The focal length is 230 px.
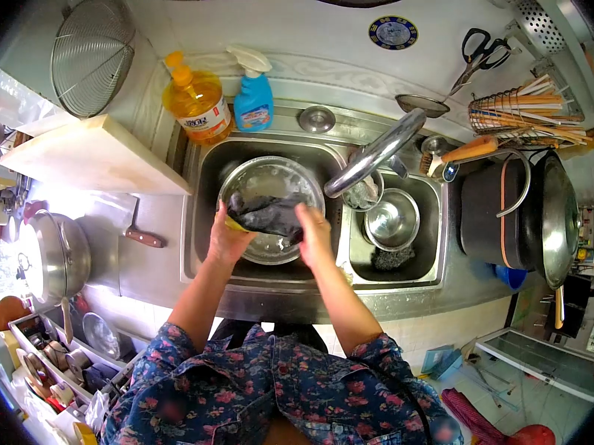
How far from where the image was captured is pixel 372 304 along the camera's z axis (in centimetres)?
56.5

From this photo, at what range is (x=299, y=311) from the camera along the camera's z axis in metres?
0.588

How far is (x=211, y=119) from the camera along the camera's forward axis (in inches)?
16.16

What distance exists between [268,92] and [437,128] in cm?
46.4

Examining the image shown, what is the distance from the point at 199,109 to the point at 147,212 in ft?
0.977

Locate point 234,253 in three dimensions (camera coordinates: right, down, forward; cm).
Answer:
(-12.8, 6.5, 45.3)

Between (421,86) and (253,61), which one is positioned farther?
(421,86)

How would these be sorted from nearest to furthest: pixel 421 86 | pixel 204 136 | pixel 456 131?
pixel 421 86 < pixel 204 136 < pixel 456 131

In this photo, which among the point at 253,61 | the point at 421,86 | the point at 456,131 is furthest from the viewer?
the point at 456,131

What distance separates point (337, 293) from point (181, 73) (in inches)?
18.93

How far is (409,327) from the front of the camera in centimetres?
142.6

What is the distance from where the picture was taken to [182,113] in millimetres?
411

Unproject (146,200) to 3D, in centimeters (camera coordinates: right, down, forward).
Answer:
(-39.7, -5.4, 50.4)

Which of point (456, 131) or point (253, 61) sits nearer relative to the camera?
point (253, 61)

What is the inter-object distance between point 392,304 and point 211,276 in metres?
0.477

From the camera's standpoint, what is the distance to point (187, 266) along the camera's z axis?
1.707 feet

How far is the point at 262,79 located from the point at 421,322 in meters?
1.773

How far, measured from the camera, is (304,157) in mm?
820

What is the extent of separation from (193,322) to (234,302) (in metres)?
0.237

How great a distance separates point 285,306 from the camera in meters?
0.565

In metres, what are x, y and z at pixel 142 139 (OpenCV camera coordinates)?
(-0.293, -0.154, 0.336)

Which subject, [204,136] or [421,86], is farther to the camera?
[204,136]

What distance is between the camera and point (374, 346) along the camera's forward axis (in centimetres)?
33.4
